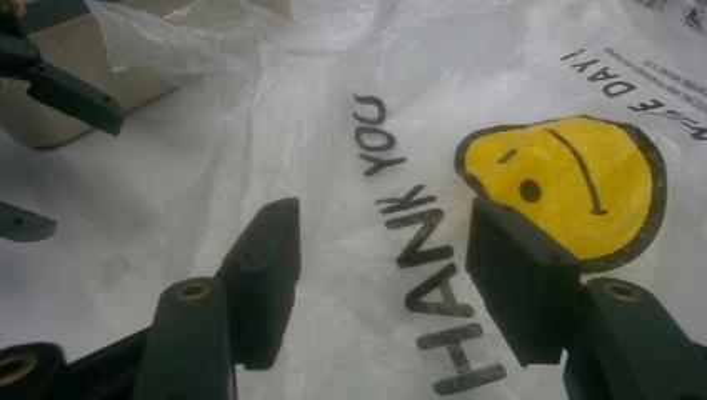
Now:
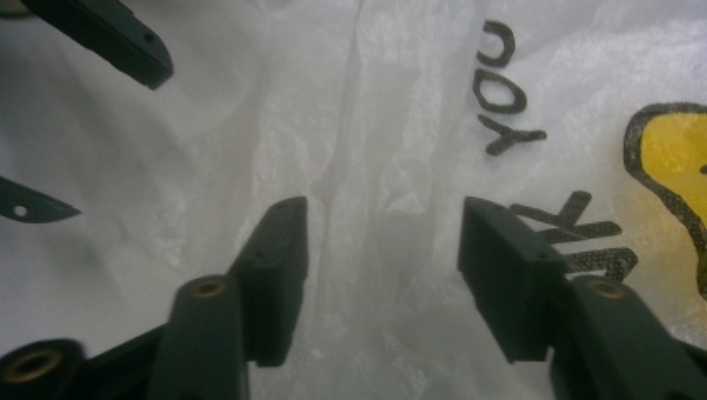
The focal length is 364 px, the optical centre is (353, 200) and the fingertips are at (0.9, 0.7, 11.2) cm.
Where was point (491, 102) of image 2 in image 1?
[369, 145]
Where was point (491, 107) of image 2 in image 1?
[369, 148]
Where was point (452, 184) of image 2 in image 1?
[340, 198]
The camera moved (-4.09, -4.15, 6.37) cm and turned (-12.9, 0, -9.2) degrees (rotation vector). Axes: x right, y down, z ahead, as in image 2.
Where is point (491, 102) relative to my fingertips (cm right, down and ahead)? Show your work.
In image 1: (369, 145)
Lens distortion: small
With the camera's turn undone = (369, 145) rotated by (12.9, 0, 9.2) degrees = (386, 61)
Shift in x = 386 - 491 = -105 px
Pixels from centre = 386 - 353 = 33 px
Depth = (focal length * move right - pixels from centre * move ahead) / shift = (364 * (-4.09) - 33 * 6.37) / (-105) = (-1488.76 - 210.21) / (-105) = -1698.97 / (-105) = 16.2 cm
Right of the camera = (x - centre x) * depth / focal length = (491 - 353) * 16.2 / 364 = 6.1 cm
Down from the camera = (y - centre y) * depth / focal length = (102 - 200) * 16.2 / 364 = -4.4 cm
From the fingertips = (right, down, depth) - fingertips = (6.1, -4.4, 16.2) - (0.9, 0.7, 11.2) = (5.2, -5.1, 5.0) cm
Between the fingers? no
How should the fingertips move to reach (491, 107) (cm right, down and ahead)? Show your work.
In image 1: (369, 148)
Lens distortion: small
With the camera's turn undone = (369, 148) rotated by (12.9, 0, 9.2) degrees = (385, 64)
Shift in x = 385 - 491 = -106 px
Pixels from centre = 385 - 353 = 32 px
Depth = (focal length * move right - pixels from centre * move ahead) / shift = (364 * (-4.09) - 32 * 6.37) / (-106) = (-1488.76 - 203.84) / (-106) = -1692.6 / (-106) = 16.0 cm
Right of the camera = (x - centre x) * depth / focal length = (491 - 353) * 16.0 / 364 = 6.1 cm
Down from the camera = (y - centre y) * depth / focal length = (107 - 200) * 16.0 / 364 = -4.1 cm
From the fingertips = (right, down, depth) - fingertips = (6.1, -4.1, 16.0) - (0.9, 0.7, 11.2) = (5.2, -4.8, 4.8) cm
Between the fingers? no
